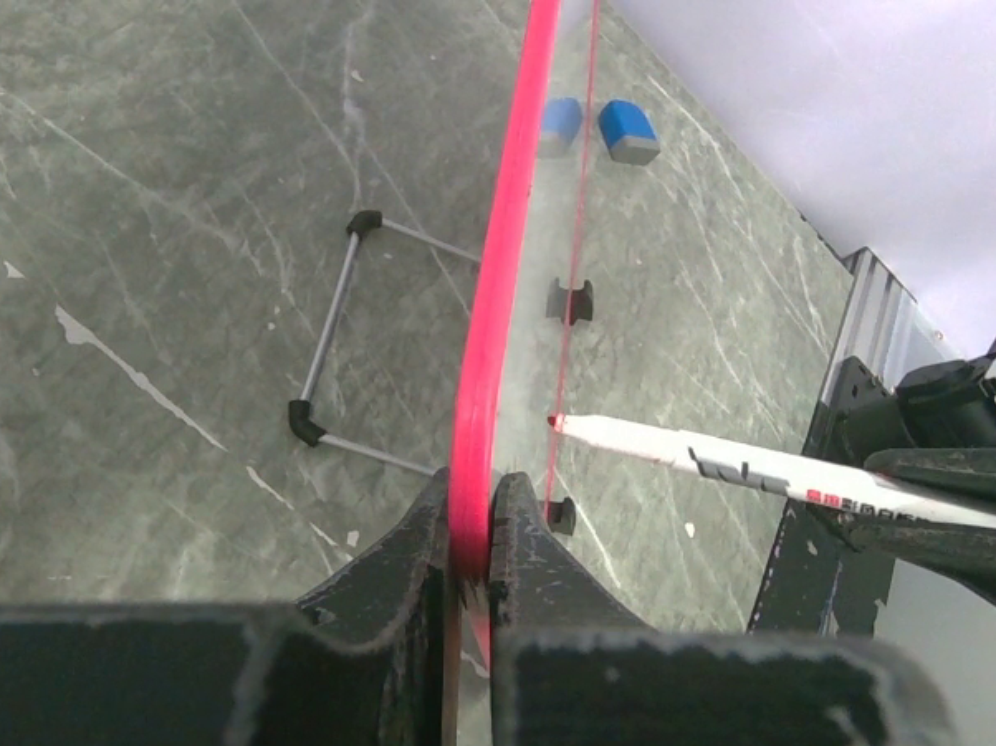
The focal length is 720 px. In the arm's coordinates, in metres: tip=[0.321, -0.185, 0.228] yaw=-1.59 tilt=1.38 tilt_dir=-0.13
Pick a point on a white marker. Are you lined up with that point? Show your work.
White marker: pixel (823, 483)
Spot straight below the gripper: (240, 625)
Gap right in the image ≈ 0.075 m
Gap up in the image ≈ 0.007 m
Image right, in the arm's axes = (cos(yaw), sin(yaw)) = (cos(-1.59), sin(-1.59)) = (-0.019, -1.000)
Image up, in the arm's axes = (-sin(yaw), cos(yaw)) = (1.000, -0.019)
Move = gap right * image right + gap up * image up = 0.075 * (-0.019, -1.000) + 0.007 * (1.000, -0.019) = (0.006, -0.075) m
Target = tip + move = (0.321, -0.185) + (0.006, -0.075) = (0.327, -0.260) m
Distance to move = sqrt(0.006^2 + (-0.075)^2) = 0.075 m
Lined up (within 0.02 m)? 0.075 >= 0.02, so no
